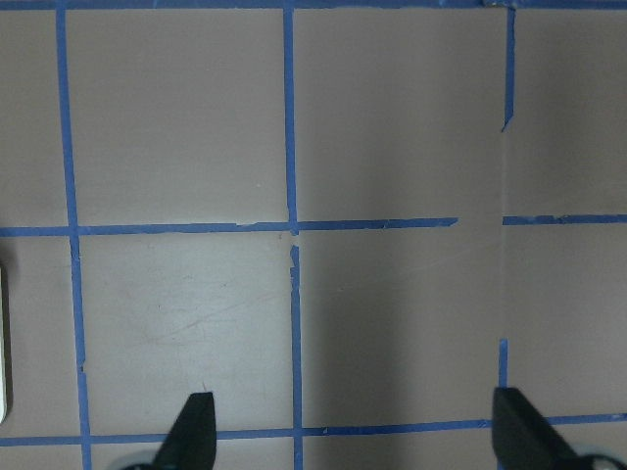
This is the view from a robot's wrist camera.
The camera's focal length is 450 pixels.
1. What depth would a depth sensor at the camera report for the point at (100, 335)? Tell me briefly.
Looking through the camera, the point at (100, 335) is about 50.4 cm away.
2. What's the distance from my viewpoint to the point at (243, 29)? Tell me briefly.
Seen from the camera, the point at (243, 29) lies at a depth of 48.2 cm.
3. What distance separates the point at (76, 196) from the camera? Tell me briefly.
Looking through the camera, the point at (76, 196) is about 49.0 cm away.
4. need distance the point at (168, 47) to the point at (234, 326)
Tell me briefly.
From the point at (168, 47) to the point at (234, 326) it is 31.0 cm.
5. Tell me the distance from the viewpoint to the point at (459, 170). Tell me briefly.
The z-distance from the camera to the point at (459, 170) is 50.5 cm.
